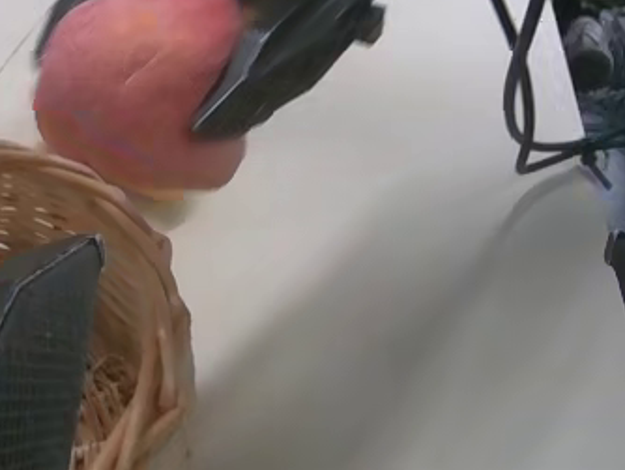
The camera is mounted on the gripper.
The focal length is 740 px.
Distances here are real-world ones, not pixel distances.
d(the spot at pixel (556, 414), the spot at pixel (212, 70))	22.7 cm
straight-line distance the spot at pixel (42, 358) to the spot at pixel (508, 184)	39.5 cm
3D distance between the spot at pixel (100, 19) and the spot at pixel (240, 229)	21.6 cm
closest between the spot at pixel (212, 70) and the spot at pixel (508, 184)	the spot at pixel (212, 70)
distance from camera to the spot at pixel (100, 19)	19.4 cm
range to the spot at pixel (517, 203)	43.2 cm
